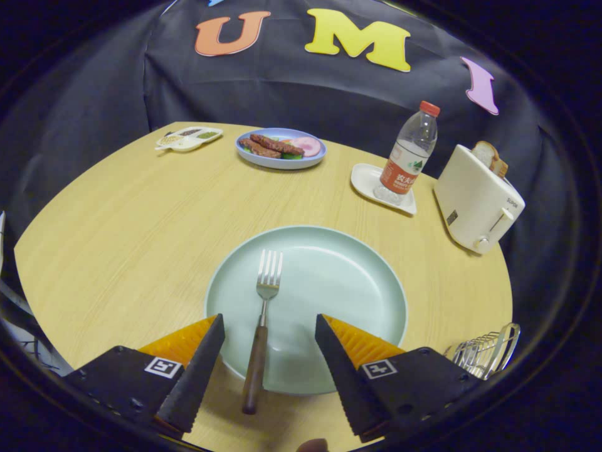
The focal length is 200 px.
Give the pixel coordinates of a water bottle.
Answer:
(411, 154)

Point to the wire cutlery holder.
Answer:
(485, 351)

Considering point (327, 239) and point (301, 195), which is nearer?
point (327, 239)

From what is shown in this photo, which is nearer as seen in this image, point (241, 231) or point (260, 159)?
point (241, 231)

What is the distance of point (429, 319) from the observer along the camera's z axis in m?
0.189

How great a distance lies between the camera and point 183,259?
0.670 ft

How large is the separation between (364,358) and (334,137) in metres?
0.693

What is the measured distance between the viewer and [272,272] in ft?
0.673

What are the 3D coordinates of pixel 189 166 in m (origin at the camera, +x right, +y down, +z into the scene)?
(-0.230, -0.147, 0.359)

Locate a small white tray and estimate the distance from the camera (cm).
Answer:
(189,138), 41.2 cm

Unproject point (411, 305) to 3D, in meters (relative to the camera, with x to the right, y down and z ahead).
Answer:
(0.141, 0.110, 0.205)

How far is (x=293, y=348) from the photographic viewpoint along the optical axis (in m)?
0.151

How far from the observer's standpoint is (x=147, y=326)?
0.132 metres

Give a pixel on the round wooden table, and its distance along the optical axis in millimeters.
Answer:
[130,238], 206 millimeters

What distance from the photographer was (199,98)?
0.560 meters

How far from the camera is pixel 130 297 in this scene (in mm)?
148

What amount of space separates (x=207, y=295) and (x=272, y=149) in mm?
348

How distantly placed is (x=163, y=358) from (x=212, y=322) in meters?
0.060

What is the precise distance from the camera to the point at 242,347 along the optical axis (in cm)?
13.8

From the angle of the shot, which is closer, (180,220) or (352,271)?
(352,271)

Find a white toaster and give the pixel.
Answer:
[477,198]

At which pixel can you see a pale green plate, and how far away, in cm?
[343, 282], 21.3 cm

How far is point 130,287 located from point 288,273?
7.37 inches
